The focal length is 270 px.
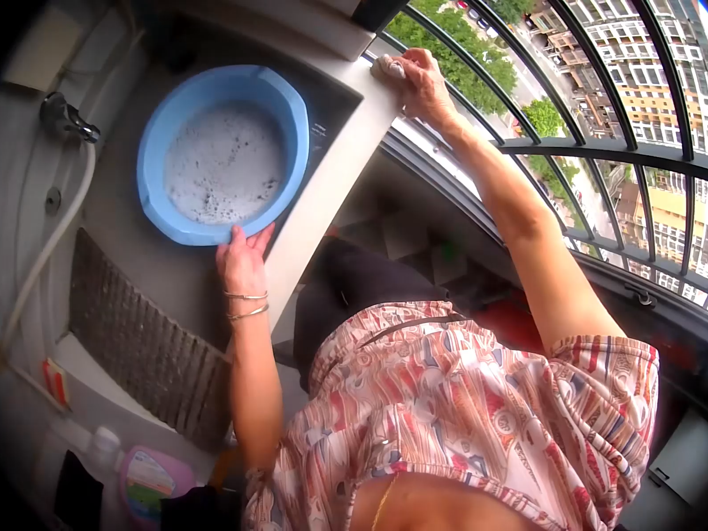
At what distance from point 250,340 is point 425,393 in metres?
0.23

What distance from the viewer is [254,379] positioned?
304 mm

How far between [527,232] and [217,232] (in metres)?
0.42

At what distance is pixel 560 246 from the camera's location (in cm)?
22.4

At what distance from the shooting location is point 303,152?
371mm

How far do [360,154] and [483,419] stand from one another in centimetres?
35.2

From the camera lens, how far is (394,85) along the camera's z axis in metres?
0.33

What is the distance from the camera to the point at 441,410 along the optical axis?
165 mm

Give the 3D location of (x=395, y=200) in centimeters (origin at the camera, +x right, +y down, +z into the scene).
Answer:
(21.9, -34.4, 141.0)

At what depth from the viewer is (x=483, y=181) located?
305 mm

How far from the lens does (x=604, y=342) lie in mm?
125

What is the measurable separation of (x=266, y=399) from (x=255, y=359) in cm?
5.4

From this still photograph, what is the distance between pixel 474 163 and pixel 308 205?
0.23 meters

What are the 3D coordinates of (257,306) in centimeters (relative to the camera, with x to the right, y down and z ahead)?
(-12.6, 5.3, 33.7)

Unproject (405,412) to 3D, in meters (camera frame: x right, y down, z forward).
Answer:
(0.037, 0.110, 0.180)

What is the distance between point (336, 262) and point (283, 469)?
579mm

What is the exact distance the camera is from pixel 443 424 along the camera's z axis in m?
0.16

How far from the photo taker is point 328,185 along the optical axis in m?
0.37
